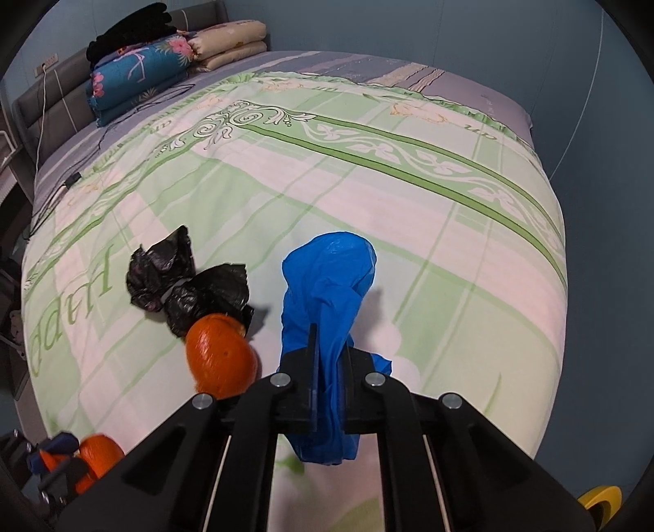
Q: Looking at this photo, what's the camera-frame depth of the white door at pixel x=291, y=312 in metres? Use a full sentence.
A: I can't tell, because I don't see any white door.
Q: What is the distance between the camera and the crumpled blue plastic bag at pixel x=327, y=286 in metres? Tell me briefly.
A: About 0.12 m from the camera.
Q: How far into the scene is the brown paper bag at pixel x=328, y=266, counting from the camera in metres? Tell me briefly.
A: I can't see the brown paper bag here.
